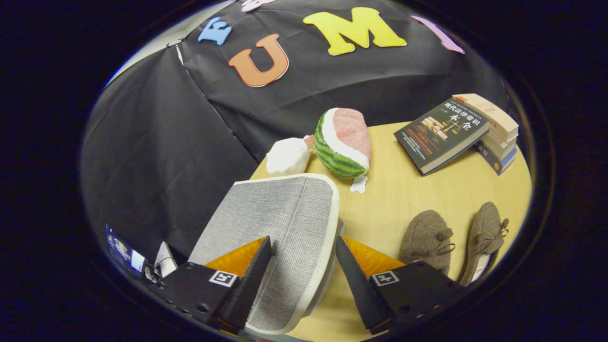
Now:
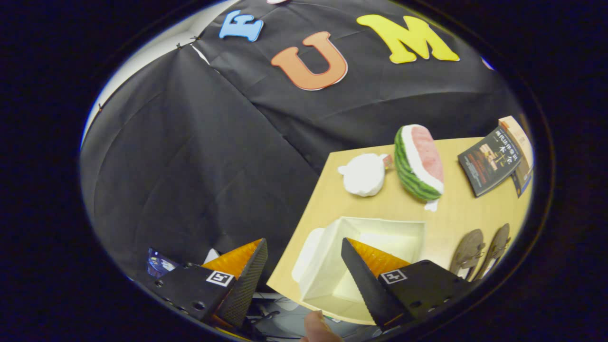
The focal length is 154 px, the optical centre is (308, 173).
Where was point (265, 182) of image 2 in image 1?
[211, 175]
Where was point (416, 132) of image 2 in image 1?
[341, 111]
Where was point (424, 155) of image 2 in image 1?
[340, 127]
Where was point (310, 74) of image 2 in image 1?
[257, 72]
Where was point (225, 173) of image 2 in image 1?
[177, 163]
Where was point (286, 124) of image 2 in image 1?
[235, 120]
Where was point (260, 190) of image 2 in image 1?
[206, 182]
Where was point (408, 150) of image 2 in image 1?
[324, 124]
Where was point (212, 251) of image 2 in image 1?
[163, 240]
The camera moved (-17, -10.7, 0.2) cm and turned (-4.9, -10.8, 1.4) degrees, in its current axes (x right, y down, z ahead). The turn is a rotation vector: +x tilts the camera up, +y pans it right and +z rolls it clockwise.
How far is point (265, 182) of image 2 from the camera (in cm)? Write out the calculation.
Same point in image 1: (211, 175)
Lens distortion: too large to triangulate
Depth by eye: about 88.7 cm
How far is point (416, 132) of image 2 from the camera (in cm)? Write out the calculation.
Same point in image 1: (341, 111)
Lens distortion: too large to triangulate
Depth by eye: about 38.3 cm
